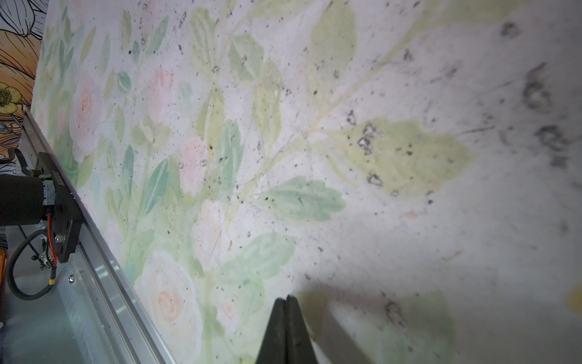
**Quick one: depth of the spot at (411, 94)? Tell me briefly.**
The spot at (411, 94) sits about 8.3 cm away.

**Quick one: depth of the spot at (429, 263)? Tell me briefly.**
The spot at (429, 263) sits about 7.8 cm away.

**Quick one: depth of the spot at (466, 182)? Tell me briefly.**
The spot at (466, 182) sits about 7.4 cm away.

